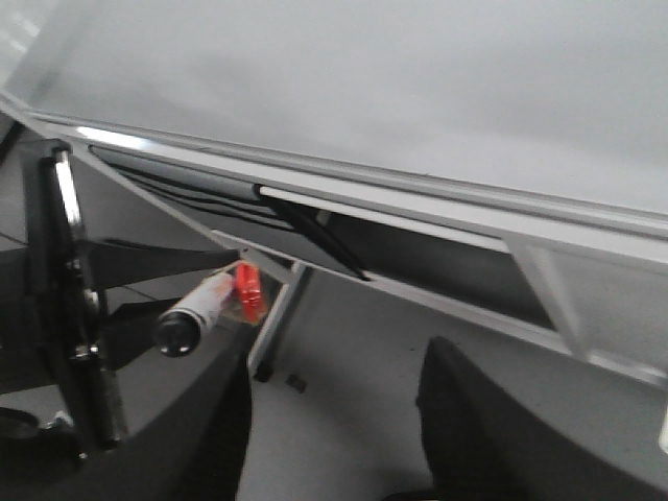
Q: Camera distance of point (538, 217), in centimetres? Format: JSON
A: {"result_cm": 33.9}
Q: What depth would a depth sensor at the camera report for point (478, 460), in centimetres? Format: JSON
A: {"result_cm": 7.6}
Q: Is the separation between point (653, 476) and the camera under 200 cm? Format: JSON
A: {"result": true}
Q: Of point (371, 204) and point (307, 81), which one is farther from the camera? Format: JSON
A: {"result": "point (371, 204)"}
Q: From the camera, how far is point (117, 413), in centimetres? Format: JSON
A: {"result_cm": 24.7}
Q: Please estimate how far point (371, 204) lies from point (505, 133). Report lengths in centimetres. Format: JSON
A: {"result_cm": 19.2}
